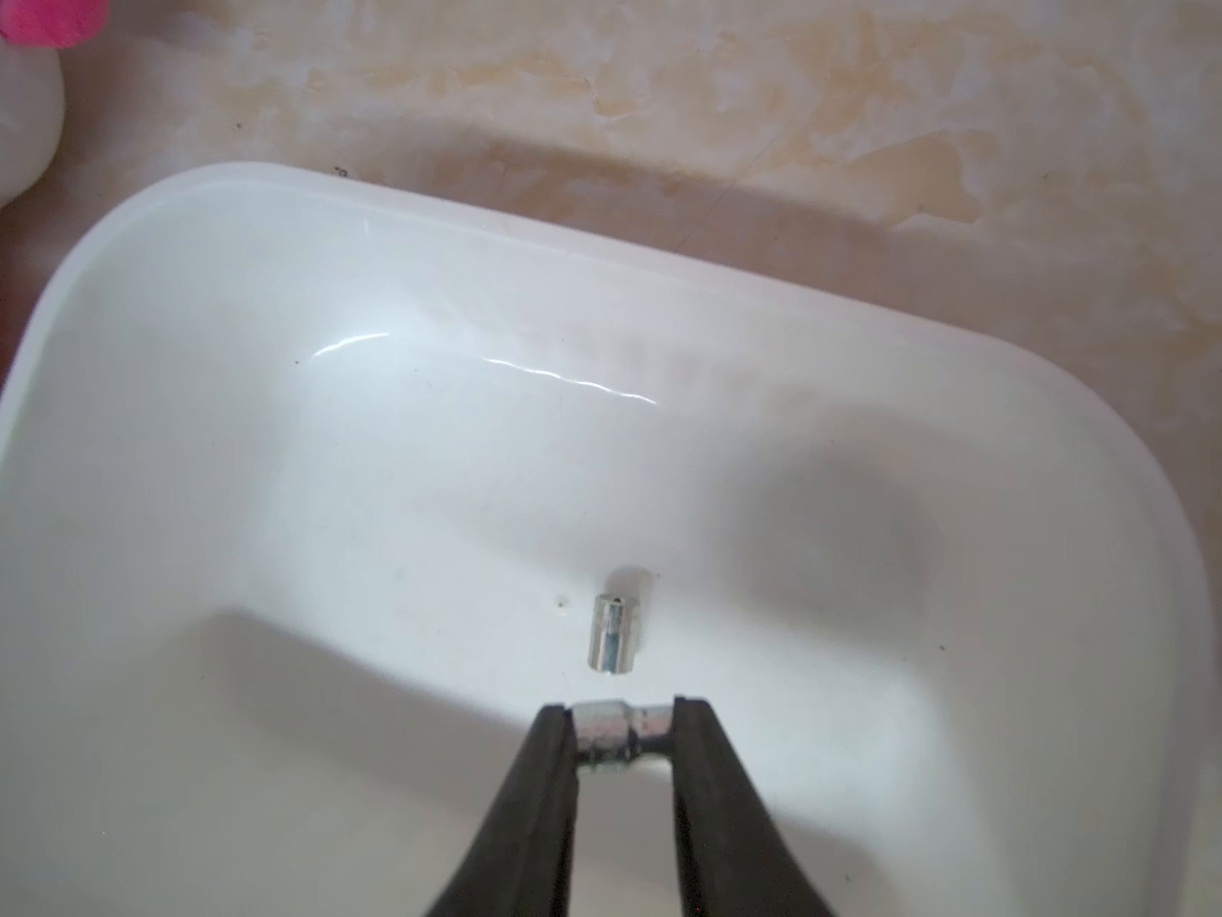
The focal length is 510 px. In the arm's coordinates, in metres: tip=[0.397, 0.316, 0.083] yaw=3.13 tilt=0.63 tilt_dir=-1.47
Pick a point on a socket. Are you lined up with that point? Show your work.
Socket: at (606, 731)
Going straight down, the gripper lands at: (622, 743)
Offset right in the picture ≈ -0.003 m
Offset up in the picture ≈ 0.003 m
Picture right, in the arm's axes = (cos(yaw), sin(yaw)) = (cos(3.13), sin(3.13)) = (-1.000, 0.012)
Picture up, in the arm's axes = (-sin(yaw), cos(yaw)) = (-0.012, -1.000)
Move = offset right · picture right + offset up · picture up = -0.003 · (-1.000, 0.012) + 0.003 · (-0.012, -1.000) = (0.003, -0.003) m
Target = tip + move = (0.397, 0.316) + (0.003, -0.003) = (0.400, 0.313) m
Length of the move = √(0.003² + (-0.003)²) = 0.004 m
Lined up (within 0.02 m)? 0.004 < 0.02, so yes
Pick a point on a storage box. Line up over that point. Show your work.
Storage box: at (215, 239)
Going straight down, the gripper lands at: (622, 743)
Offset right in the picture ≈ -0.108 m
Offset up in the picture ≈ 0.106 m
Picture right, in the arm's axes = (cos(yaw), sin(yaw)) = (cos(3.13), sin(3.13)) = (-1.000, 0.012)
Picture up, in the arm's axes = (-sin(yaw), cos(yaw)) = (-0.012, -1.000)
Move = offset right · picture right + offset up · picture up = -0.108 · (-1.000, 0.012) + 0.106 · (-0.012, -1.000) = (0.107, -0.107) m
Target = tip + move = (0.397, 0.316) + (0.107, -0.107) = (0.504, 0.209) m
Length of the move = √(0.107² + (-0.107)²) = 0.151 m
Lined up before the move (within 0.02 m)? 0.151 ≥ 0.02, so no
